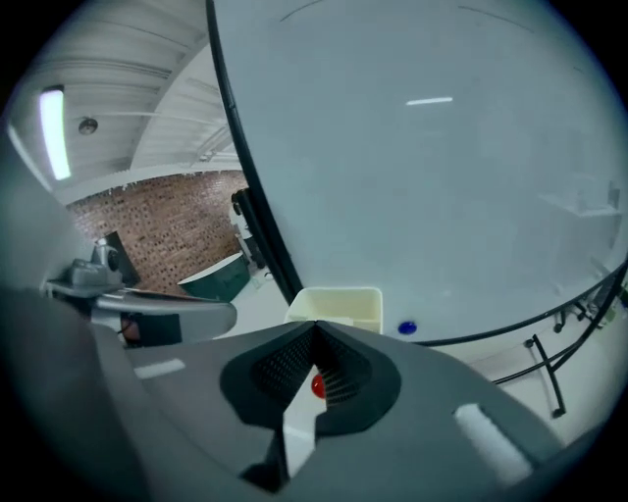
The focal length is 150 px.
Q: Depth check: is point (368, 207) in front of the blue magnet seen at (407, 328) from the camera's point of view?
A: yes
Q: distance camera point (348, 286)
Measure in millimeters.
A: 197 mm
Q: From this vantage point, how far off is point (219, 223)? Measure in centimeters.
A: 286.7 cm
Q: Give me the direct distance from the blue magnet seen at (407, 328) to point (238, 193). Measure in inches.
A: 12.3 in
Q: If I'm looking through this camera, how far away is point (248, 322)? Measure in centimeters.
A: 155.4 cm
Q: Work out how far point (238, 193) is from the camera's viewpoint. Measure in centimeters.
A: 16.6 cm
